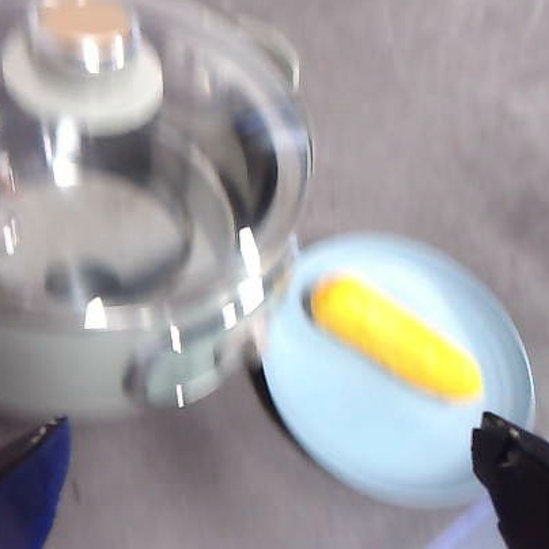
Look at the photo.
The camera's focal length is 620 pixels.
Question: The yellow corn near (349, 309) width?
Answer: 4.2 cm.

